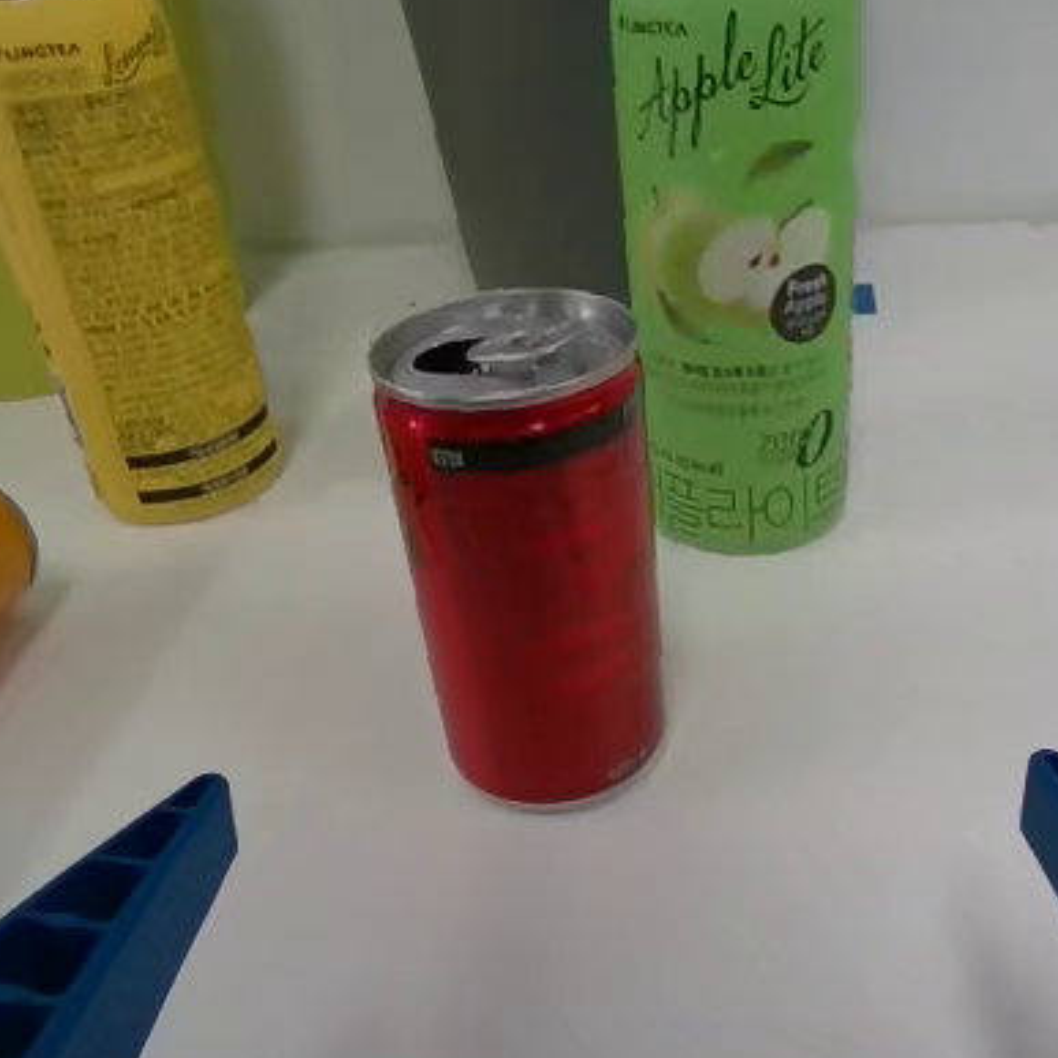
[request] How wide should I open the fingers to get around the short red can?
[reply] Approximately 4.9 centimetres.
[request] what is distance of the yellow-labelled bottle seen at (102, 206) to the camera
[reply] Approximately 30.4 centimetres.
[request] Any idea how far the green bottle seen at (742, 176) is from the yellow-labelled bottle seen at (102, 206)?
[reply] Approximately 18.3 centimetres.
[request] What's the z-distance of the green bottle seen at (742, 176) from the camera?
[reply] Approximately 26.0 centimetres.
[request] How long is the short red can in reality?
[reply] Approximately 11.3 centimetres.
